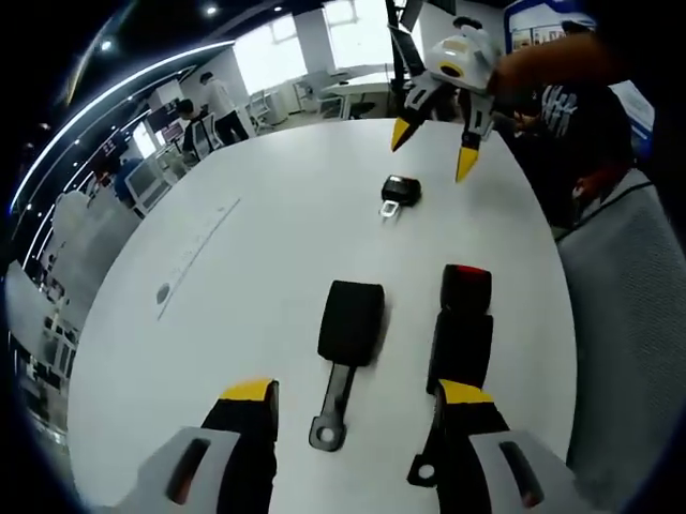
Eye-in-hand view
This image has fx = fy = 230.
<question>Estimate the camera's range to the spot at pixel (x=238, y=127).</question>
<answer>2288 millimetres.</answer>
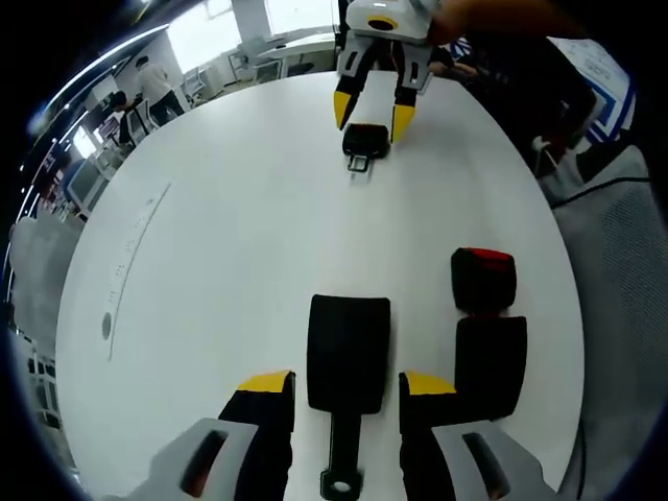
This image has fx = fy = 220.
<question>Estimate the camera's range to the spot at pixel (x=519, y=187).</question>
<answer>203 millimetres.</answer>
